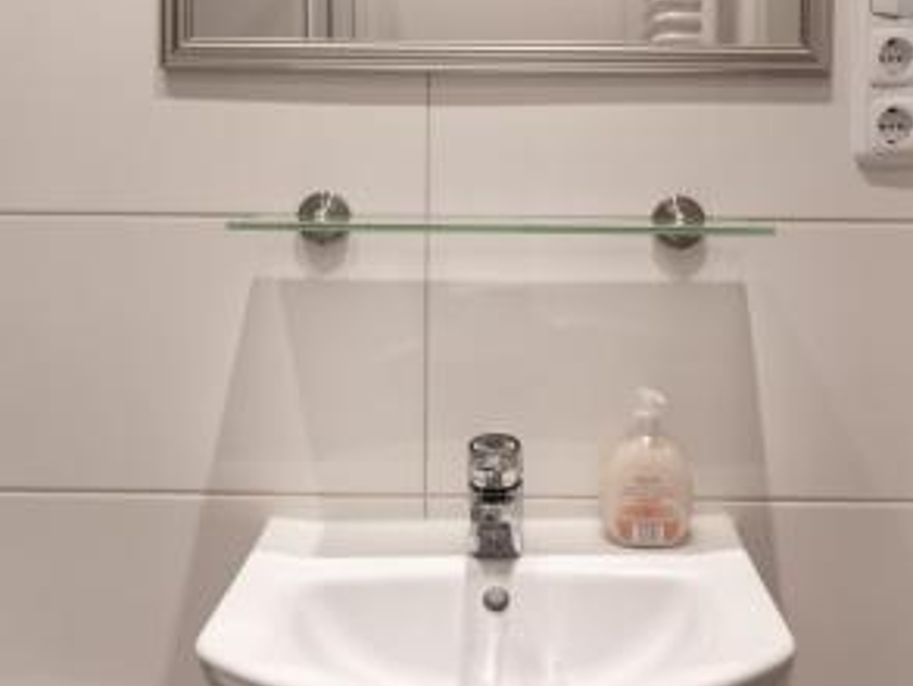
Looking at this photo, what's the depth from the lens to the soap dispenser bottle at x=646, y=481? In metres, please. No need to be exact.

It's about 1.7 m away.

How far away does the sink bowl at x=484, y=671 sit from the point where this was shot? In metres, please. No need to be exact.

The sink bowl at x=484, y=671 sits about 1.7 m away.

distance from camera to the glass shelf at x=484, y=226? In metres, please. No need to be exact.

The camera is 1.7 m from the glass shelf at x=484, y=226.

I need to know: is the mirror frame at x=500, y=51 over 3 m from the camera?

No.

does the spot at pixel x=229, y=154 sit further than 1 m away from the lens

Yes.

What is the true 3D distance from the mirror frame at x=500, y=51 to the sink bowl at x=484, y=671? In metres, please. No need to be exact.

My estimate is 0.6 m.

